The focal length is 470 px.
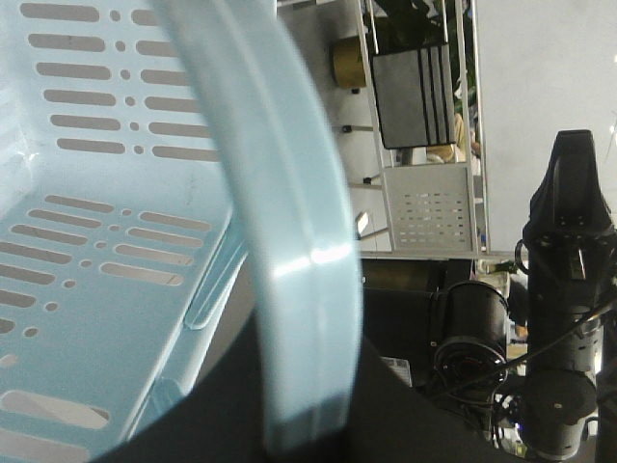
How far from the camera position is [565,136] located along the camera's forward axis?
0.334 meters

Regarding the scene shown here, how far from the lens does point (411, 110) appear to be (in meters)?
1.929

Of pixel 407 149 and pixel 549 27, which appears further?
pixel 407 149

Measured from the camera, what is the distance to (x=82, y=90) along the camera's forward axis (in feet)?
1.003

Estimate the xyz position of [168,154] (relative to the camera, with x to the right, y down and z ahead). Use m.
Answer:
(-0.086, -0.039, 0.319)

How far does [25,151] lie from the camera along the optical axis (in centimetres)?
33.9

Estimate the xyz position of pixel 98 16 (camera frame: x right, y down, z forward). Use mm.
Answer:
(-120, -119, 290)

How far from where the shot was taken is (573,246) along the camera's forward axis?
344 mm

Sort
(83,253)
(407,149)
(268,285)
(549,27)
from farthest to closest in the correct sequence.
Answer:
(407,149)
(549,27)
(83,253)
(268,285)

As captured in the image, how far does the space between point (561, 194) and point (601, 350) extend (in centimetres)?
14.5

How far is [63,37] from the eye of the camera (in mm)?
295

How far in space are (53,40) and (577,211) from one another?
1.216 feet

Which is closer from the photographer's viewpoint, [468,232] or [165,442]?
[165,442]

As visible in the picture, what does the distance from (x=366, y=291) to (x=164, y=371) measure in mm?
306

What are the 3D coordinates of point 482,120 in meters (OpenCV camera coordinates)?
(0.725, -0.359, 1.855)

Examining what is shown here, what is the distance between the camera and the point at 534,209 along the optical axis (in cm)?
36.4

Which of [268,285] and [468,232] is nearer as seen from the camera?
[268,285]

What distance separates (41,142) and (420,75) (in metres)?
1.727

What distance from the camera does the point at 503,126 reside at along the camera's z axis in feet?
6.029

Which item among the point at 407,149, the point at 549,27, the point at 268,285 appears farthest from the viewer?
the point at 407,149

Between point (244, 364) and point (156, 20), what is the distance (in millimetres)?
271

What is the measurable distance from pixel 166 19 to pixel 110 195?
0.953 feet

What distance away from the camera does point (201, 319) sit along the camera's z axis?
0.267m
